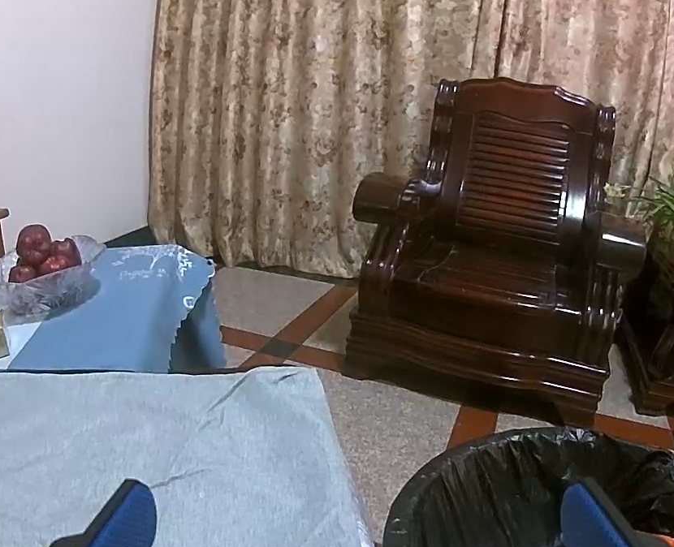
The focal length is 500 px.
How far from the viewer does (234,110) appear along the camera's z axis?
2.327 m

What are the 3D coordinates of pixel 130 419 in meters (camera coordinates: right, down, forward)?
(-0.244, 0.164, 0.532)

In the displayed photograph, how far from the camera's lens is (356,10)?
2.050m

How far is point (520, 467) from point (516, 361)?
90.9 centimetres

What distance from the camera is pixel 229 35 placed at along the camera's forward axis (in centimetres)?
223.8

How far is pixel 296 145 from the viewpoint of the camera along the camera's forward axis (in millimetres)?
2328

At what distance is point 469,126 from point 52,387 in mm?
1701

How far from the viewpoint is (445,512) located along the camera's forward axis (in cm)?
43.1

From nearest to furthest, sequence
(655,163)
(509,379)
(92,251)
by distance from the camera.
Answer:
(92,251) < (509,379) < (655,163)

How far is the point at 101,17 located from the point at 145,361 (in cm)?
212.1

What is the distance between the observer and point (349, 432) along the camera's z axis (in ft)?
4.298

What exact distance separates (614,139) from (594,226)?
685mm

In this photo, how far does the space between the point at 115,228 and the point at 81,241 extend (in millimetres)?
1680

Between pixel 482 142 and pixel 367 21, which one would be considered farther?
pixel 367 21

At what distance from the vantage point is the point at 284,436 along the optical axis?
1.672 ft

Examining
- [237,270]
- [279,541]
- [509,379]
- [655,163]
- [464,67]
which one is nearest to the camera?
[279,541]

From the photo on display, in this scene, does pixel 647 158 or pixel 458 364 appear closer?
pixel 458 364

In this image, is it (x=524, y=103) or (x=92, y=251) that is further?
(x=524, y=103)

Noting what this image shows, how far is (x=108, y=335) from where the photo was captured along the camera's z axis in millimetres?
742

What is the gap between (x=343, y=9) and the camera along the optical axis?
207.3cm

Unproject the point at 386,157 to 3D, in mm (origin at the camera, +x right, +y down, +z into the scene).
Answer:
(217, -527, 2219)

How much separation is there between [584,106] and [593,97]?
143 mm

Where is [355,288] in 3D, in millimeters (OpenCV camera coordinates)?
(84, 69, 2316)
